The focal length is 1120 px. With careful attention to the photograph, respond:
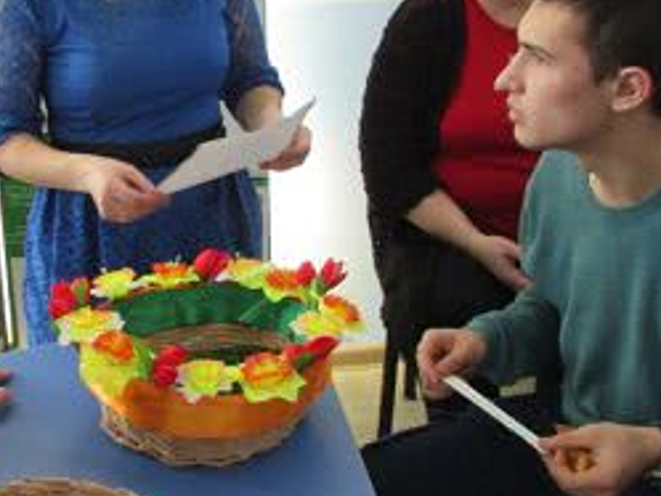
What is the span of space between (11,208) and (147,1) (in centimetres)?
109

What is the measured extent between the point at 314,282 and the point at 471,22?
1268 millimetres

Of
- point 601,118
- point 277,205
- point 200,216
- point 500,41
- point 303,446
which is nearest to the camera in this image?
point 303,446

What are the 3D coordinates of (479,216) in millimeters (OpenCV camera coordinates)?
(316, -72, 2469)

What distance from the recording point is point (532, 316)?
1.71m

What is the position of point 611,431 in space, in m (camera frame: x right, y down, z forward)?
(0.32, 0.21, 1.35)

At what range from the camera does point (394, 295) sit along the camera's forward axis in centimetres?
246

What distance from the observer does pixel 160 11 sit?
1867 millimetres

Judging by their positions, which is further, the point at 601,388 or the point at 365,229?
the point at 365,229

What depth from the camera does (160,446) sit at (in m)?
1.18

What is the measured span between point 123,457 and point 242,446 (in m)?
0.13

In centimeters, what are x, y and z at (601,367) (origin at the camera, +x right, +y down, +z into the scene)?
(37, 16, 160)

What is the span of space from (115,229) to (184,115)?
23 cm

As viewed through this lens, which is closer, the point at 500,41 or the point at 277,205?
the point at 500,41

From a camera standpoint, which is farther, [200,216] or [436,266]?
[436,266]

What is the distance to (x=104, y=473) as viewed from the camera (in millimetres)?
1182

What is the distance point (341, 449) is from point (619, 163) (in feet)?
1.93

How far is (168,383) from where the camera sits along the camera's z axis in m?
1.13

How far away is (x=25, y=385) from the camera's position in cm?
137

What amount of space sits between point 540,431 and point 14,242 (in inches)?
61.6

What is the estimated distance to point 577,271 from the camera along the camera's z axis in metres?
1.60

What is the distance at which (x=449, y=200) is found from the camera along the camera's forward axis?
2441 mm

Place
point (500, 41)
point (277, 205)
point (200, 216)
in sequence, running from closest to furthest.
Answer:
point (200, 216) < point (500, 41) < point (277, 205)
